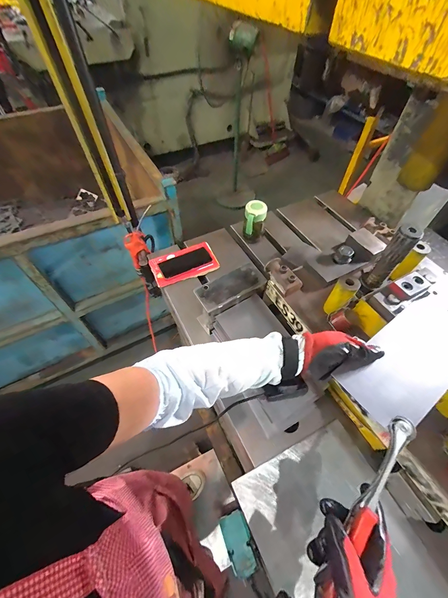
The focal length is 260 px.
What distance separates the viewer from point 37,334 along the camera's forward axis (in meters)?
1.209

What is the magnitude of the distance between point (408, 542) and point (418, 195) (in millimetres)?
888

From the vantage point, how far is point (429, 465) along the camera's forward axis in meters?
0.420

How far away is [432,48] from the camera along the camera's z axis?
117 mm

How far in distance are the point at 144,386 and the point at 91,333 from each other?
1.290 meters

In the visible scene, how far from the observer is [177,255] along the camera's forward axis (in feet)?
2.725

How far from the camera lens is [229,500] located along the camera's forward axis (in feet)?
3.716

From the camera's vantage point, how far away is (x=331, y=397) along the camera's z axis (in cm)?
57.9

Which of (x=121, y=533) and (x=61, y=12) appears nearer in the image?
(x=121, y=533)

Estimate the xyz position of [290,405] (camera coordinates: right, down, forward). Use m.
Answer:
(0.140, 0.224, 0.547)

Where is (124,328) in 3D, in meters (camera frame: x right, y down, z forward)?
(-0.589, 0.173, 1.542)

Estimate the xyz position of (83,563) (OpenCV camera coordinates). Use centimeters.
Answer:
(-9.9, 18.7, 18.4)

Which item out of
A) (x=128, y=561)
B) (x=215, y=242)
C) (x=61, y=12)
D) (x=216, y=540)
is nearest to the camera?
(x=128, y=561)

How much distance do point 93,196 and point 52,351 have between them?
3.531ft

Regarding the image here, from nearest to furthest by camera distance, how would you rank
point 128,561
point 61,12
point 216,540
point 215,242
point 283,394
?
point 128,561, point 283,394, point 61,12, point 215,242, point 216,540

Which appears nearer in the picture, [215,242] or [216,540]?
[215,242]

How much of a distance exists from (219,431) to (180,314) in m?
0.708

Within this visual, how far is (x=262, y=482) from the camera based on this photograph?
499 millimetres

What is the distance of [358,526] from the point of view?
0.912 feet

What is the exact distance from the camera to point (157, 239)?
3.869 feet

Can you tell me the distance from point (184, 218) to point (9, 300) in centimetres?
114.1

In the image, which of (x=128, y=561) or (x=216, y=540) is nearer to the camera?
(x=128, y=561)

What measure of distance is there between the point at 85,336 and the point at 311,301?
1.265 metres
